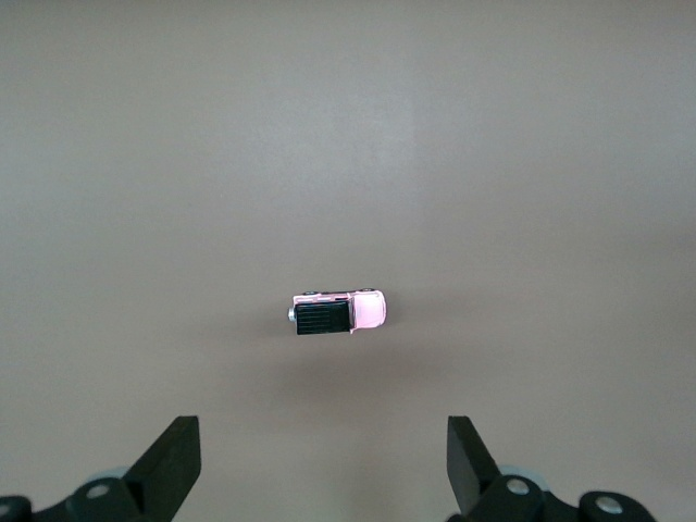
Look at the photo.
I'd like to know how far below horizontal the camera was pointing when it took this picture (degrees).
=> 83°.
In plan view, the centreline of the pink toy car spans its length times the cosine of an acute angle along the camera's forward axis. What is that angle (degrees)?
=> 86°.
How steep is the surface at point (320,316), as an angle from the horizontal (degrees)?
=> 1°.
